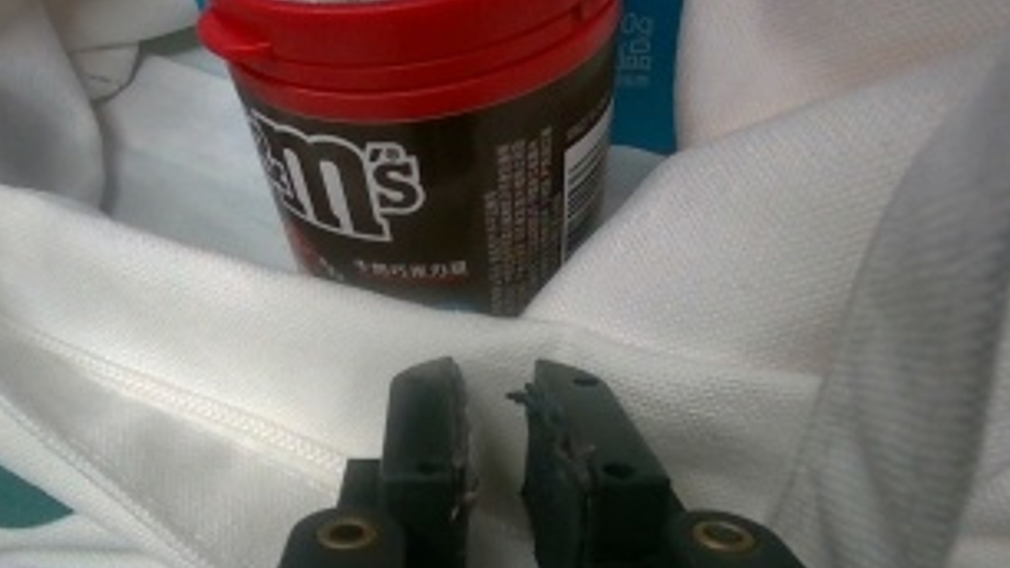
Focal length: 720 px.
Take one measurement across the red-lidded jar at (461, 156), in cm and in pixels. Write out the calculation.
Physical span ≈ 5.6 cm
Edges: (259, 156), (605, 156)
Span in pixels = 605 − 259 = 346 px
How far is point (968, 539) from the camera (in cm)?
9.9
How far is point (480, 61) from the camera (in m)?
0.09
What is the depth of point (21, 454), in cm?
12.3
